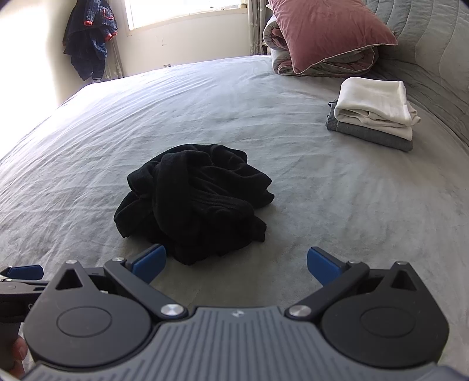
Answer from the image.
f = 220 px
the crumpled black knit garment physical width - 0.161 m
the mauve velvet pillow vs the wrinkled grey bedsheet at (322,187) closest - the wrinkled grey bedsheet
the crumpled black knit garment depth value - 0.209 m
